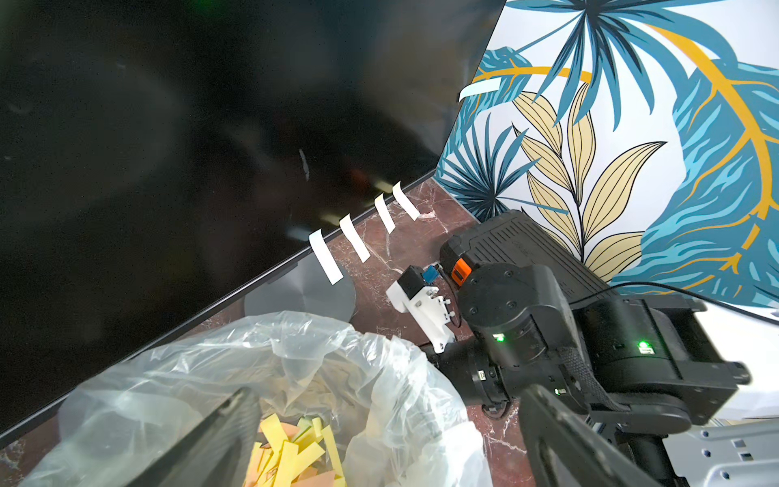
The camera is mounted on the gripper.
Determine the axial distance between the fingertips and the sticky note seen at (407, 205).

401 mm

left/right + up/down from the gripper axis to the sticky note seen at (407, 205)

33 mm to the right; 77 mm down

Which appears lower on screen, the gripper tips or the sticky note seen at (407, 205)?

the gripper tips

